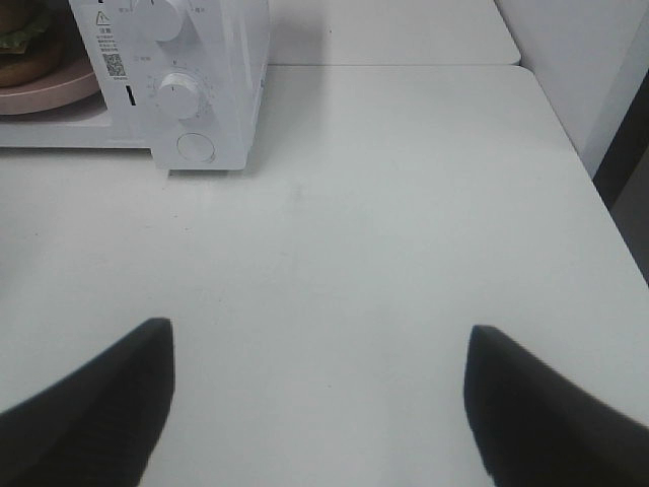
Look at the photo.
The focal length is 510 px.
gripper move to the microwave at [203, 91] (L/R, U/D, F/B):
3.9 inches to the left / 0.8 inches up / 14.3 inches forward
